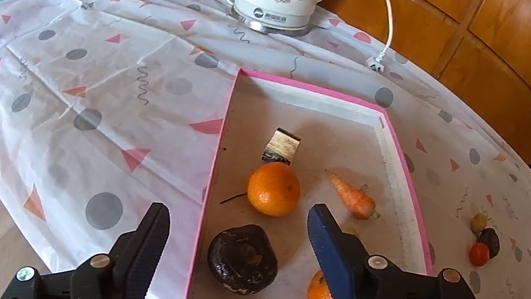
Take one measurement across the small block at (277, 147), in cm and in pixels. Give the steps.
True size ≈ 2.4 cm
Endpoints: (267, 143), (294, 156)
Size in pixels = √((294 − 267)² + (156 − 143)²) = 30 px
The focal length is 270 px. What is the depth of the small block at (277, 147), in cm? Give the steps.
Depth = focal length × true size ÷ size in pixels = 270 × 2.4 ÷ 30 = 21.6 cm
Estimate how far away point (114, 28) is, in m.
0.361
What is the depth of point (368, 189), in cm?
23.8
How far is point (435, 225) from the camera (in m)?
0.227
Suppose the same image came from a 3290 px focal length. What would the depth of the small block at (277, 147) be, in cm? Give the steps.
Depth = focal length × true size ÷ size in pixels = 3290 × 2.4 ÷ 30 = 263.2 cm
